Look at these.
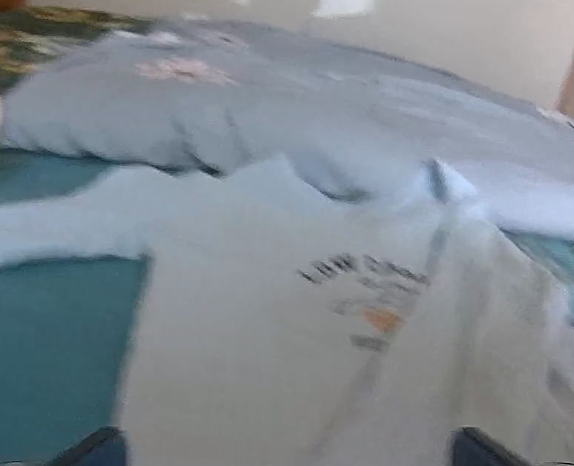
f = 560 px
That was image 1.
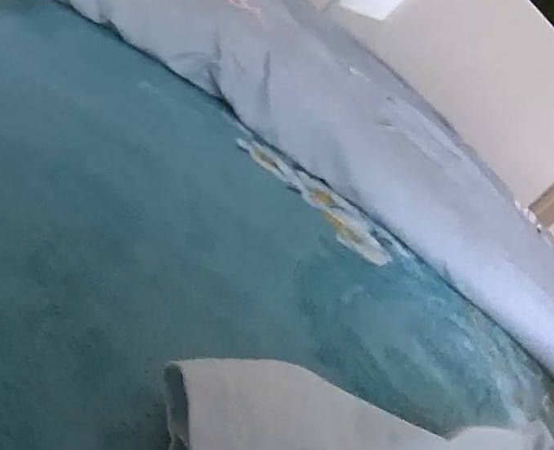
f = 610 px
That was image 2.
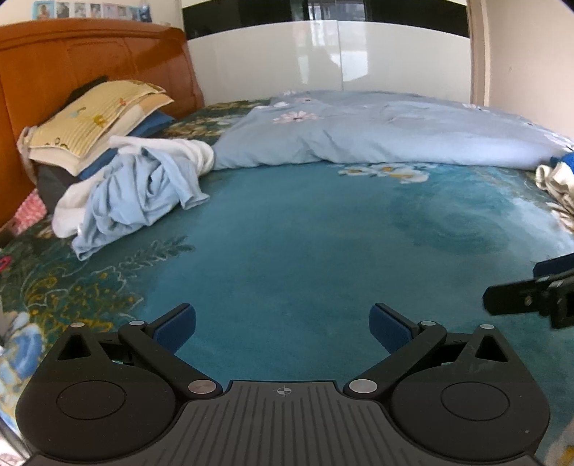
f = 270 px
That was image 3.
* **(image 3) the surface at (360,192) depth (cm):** 40.4
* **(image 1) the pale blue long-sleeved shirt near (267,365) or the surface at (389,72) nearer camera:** pale blue long-sleeved shirt near (267,365)
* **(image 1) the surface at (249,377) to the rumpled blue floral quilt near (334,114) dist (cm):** 37.7
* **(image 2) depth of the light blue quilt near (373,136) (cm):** 58.6
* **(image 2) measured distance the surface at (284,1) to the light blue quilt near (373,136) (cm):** 68.6
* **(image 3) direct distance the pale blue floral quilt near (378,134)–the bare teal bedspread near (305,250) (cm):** 33.7
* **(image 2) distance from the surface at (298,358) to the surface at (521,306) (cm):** 41.3
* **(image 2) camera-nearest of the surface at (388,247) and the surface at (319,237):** surface at (319,237)
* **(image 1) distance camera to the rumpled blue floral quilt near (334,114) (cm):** 57.9
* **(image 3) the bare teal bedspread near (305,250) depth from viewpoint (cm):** 29.0
